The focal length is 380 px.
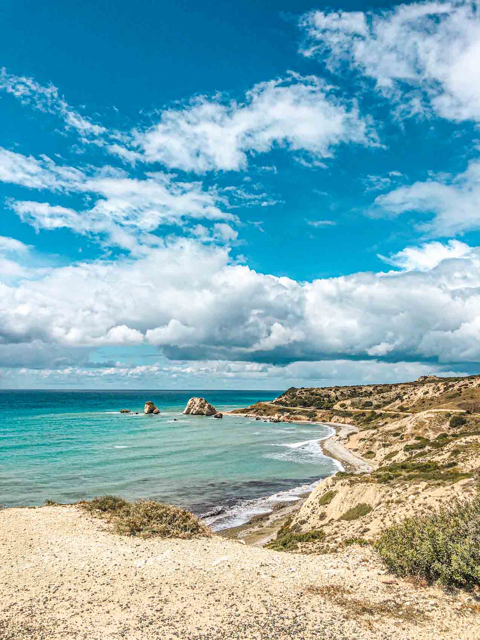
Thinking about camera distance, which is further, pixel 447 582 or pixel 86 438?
pixel 86 438

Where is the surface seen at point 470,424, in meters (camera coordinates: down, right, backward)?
(15.86, 35.11, -57.41)

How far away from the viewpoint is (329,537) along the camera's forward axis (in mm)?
22000

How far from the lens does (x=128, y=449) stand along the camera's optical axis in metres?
67.1

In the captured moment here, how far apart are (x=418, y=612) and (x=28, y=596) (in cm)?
1276

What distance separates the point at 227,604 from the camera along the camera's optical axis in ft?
39.8

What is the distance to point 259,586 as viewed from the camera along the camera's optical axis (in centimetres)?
1330

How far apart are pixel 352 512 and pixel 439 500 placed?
5.94 meters

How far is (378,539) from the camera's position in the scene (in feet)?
58.0

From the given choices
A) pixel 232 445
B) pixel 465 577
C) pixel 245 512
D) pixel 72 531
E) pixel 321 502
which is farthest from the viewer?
pixel 232 445

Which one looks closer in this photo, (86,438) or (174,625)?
(174,625)

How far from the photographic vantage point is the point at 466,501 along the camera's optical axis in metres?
18.0

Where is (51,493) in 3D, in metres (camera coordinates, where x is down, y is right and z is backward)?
(17.40, -18.97, -37.81)

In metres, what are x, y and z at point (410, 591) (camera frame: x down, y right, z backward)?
(8.82, 5.54, -12.23)

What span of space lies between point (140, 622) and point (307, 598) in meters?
5.26

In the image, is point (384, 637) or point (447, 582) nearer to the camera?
point (384, 637)

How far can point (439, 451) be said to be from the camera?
42125mm

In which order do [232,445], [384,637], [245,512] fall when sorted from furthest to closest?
1. [232,445]
2. [245,512]
3. [384,637]

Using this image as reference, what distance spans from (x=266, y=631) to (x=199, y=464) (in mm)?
47901

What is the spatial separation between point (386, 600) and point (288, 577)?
3.69 m

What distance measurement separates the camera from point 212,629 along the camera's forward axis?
35.0ft

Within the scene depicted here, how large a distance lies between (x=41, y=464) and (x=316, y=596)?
165 ft

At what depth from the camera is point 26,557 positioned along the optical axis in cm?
1694
